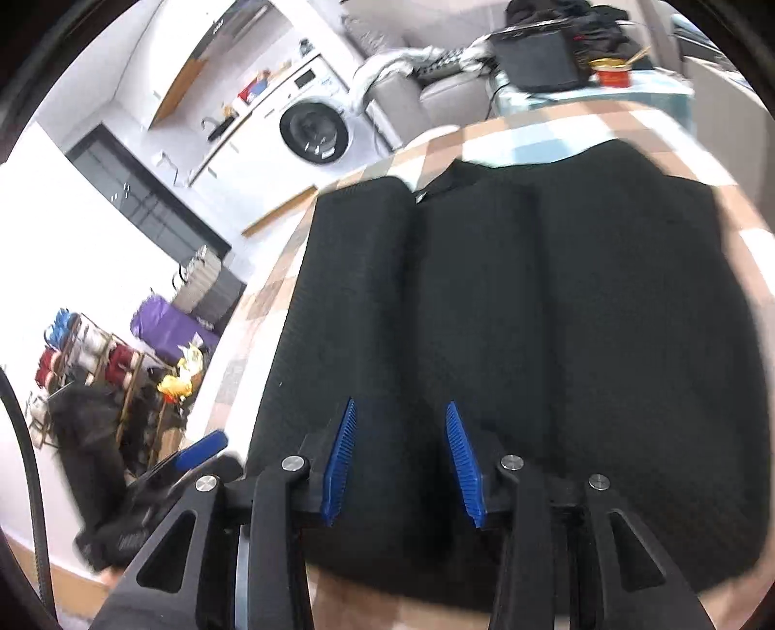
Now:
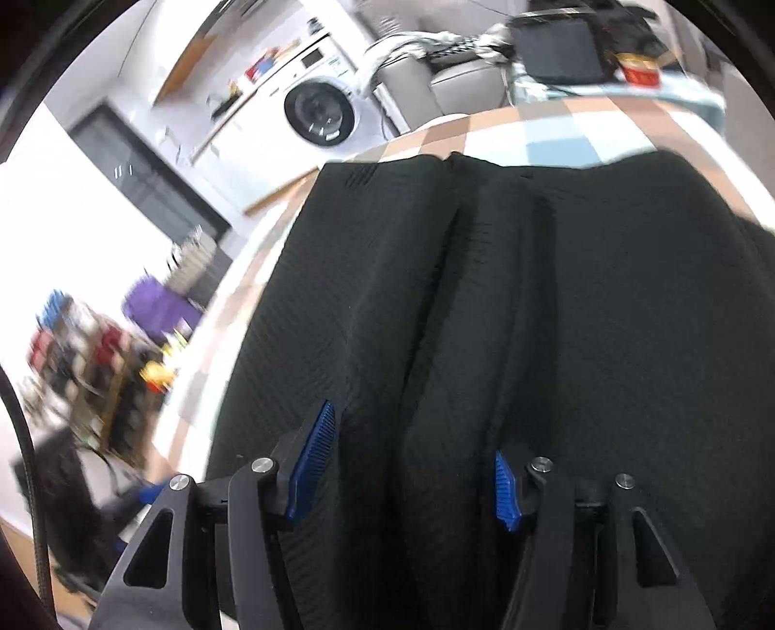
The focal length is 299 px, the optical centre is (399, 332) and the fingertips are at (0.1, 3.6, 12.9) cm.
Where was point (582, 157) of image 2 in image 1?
[557, 154]
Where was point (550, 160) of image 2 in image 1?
[532, 158]
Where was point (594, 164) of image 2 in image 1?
[568, 158]
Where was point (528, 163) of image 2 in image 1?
[514, 163]
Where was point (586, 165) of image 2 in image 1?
[560, 159]
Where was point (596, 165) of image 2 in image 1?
[570, 158]
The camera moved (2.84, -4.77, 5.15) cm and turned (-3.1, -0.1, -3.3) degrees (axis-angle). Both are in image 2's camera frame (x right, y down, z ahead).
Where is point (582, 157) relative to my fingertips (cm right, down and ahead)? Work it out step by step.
Same point in image 1: (557, 154)
Lens distortion: too large to triangulate
Estimated depth ≈ 19.8 cm
Right of the camera ≈ 16.5 cm
Down from the camera ≈ -15.8 cm
Offset = (right, down, depth) - fingertips = (16.5, -15.8, 19.8) - (0.1, 3.6, 12.9) = (16.4, -19.4, 6.9) cm
Between the fingers? no
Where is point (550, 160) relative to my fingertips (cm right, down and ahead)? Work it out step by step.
Same point in image 1: (532, 158)
Lens distortion: too large to triangulate
Estimated depth ≈ 21.7 cm
Right of the camera ≈ 14.0 cm
Down from the camera ≈ -15.9 cm
Offset = (right, down, depth) - fingertips = (14.0, -15.9, 21.7) - (0.1, 3.6, 12.9) = (13.9, -19.5, 8.8) cm
Between the fingers? no
